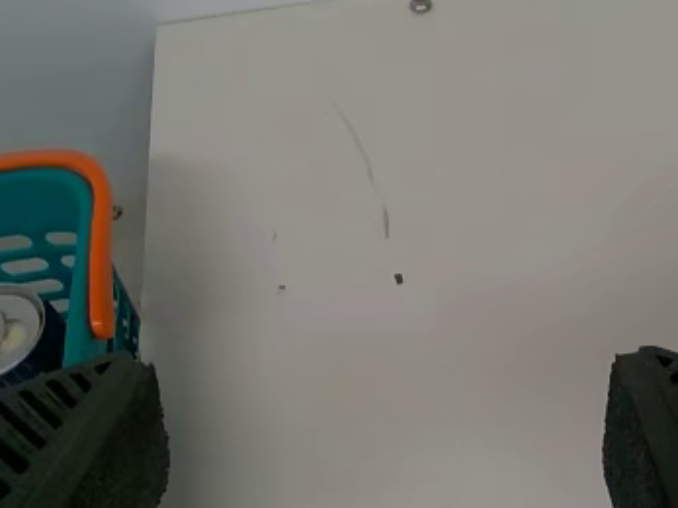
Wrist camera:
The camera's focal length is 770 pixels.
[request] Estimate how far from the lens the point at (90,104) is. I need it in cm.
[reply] Its depth is about 56.8 cm.
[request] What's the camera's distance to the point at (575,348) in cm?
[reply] Somewhere near 34.2 cm.
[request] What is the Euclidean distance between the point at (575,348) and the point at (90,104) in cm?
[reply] Close to 39.0 cm.
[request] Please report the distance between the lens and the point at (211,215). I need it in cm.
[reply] Around 42.1 cm.
